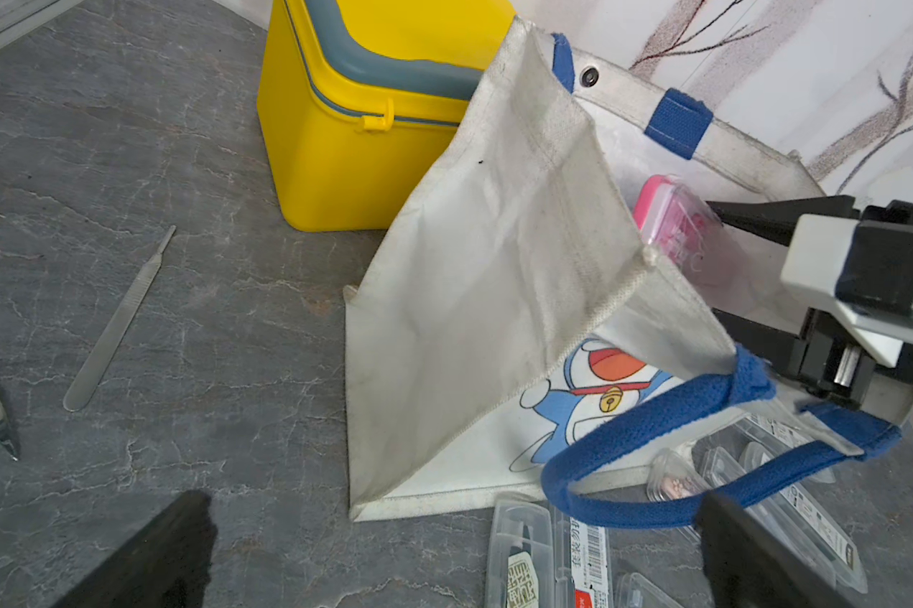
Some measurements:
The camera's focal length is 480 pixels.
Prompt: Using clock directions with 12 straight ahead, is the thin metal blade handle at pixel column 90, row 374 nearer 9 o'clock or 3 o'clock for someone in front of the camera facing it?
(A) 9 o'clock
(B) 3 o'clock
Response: (B)

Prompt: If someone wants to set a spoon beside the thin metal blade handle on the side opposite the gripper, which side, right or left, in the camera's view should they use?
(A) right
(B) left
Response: (B)

